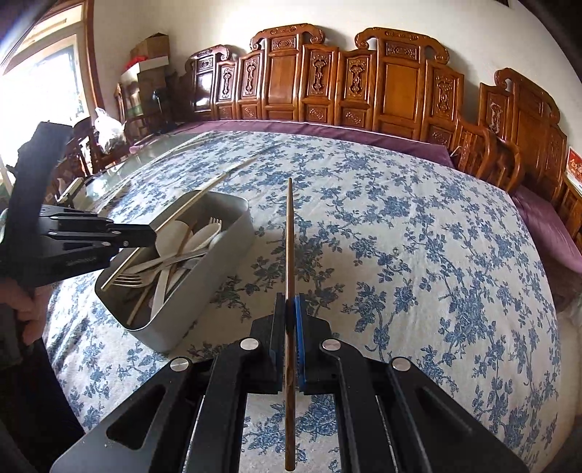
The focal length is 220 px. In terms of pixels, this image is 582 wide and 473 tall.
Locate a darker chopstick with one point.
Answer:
[289,233]

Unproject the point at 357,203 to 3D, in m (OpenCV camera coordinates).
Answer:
(0.110, -0.068, 0.346)

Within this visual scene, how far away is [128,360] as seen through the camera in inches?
6.85

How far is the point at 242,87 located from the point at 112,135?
115.9 centimetres

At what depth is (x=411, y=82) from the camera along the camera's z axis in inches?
31.02

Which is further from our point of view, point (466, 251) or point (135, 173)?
point (135, 173)

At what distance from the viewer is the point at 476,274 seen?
22.7 cm

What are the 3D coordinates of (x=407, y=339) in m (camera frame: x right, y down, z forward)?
(0.116, 0.092, 0.186)

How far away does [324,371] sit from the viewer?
2.70 inches

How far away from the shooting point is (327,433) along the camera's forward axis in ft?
0.434

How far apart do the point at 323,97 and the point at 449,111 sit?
0.696m

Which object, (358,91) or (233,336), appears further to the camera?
(358,91)

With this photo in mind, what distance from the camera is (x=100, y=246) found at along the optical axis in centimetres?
11.9

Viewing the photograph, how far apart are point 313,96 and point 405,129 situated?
54.3 centimetres

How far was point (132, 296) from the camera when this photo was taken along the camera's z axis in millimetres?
230

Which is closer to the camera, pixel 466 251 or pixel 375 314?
pixel 375 314

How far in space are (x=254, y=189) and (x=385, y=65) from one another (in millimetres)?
1087

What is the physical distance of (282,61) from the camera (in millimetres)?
1024
